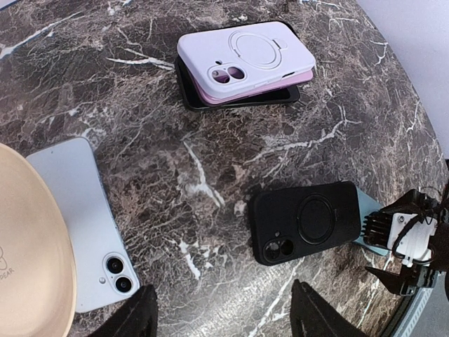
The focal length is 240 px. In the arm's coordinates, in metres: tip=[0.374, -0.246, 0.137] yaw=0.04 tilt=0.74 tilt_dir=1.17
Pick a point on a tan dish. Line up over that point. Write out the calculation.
Tan dish: at (38, 281)
Where the gripper would land: (175, 260)
Offset right in the image ≈ -0.125 m
Offset up in the image ≈ -0.024 m
Image right, in the arm's axes = (cos(yaw), sin(yaw)) = (cos(0.04), sin(0.04)) = (0.999, 0.040)
Image up, in the arm's axes = (-sin(yaw), cos(yaw)) = (-0.040, 0.999)
Move = offset right · image right + offset up · image up = -0.125 · (0.999, 0.040) + (-0.024) · (-0.040, 0.999) = (-0.124, -0.029) m
Goal = tip + move = (0.374, -0.246) + (-0.124, -0.029) = (0.250, -0.275) m
Distance to move = √((-0.124)² + (-0.029)²) = 0.127 m
Already lined up (within 0.02 m)? 0.127 ≥ 0.02, so no
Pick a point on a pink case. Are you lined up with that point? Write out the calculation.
Pink case: at (303, 77)
Where the gripper would land: (175, 260)
Offset right in the image ≈ 0.128 m
Offset up in the image ≈ 0.187 m
Image right, in the arm's axes = (cos(yaw), sin(yaw)) = (cos(0.04), sin(0.04)) = (0.999, 0.040)
Image up, in the arm's axes = (-sin(yaw), cos(yaw)) = (-0.040, 0.999)
Move = offset right · image right + offset up · image up = 0.128 · (0.999, 0.040) + 0.187 · (-0.040, 0.999) = (0.120, 0.192) m
Goal = tip + move = (0.374, -0.246) + (0.120, 0.192) = (0.494, -0.054) m
Distance to move = √(0.120² + 0.192²) = 0.226 m
Lined up (within 0.02 m)? 0.226 ≥ 0.02, so no
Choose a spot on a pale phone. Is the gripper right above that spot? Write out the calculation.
Pale phone: at (106, 277)
Where the gripper would land: (175, 260)
Offset right in the image ≈ -0.061 m
Offset up in the image ≈ -0.015 m
Image right, in the arm's axes = (cos(yaw), sin(yaw)) = (cos(0.04), sin(0.04)) = (0.999, 0.040)
Image up, in the arm's axes = (-sin(yaw), cos(yaw)) = (-0.040, 0.999)
Move = offset right · image right + offset up · image up = -0.061 · (0.999, 0.040) + (-0.015) · (-0.040, 0.999) = (-0.060, -0.017) m
Goal = tip + move = (0.374, -0.246) + (-0.060, -0.017) = (0.314, -0.263) m
Distance to move = √((-0.060)² + (-0.017)²) = 0.062 m
Lined up (within 0.02 m)? 0.062 ≥ 0.02, so no
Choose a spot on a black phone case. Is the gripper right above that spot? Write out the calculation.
Black phone case: at (297, 222)
Where the gripper would land: (175, 260)
Offset right in the image ≈ 0.125 m
Offset up in the image ≈ 0.031 m
Image right, in the arm's axes = (cos(yaw), sin(yaw)) = (cos(0.04), sin(0.04)) = (0.999, 0.040)
Image up, in the arm's axes = (-sin(yaw), cos(yaw)) = (-0.040, 0.999)
Move = offset right · image right + offset up · image up = 0.125 · (0.999, 0.040) + 0.031 · (-0.040, 0.999) = (0.124, 0.036) m
Goal = tip + move = (0.374, -0.246) + (0.124, 0.036) = (0.498, -0.210) m
Distance to move = √(0.124² + 0.036²) = 0.129 m
Lined up (within 0.02 m)? 0.129 ≥ 0.02, so no
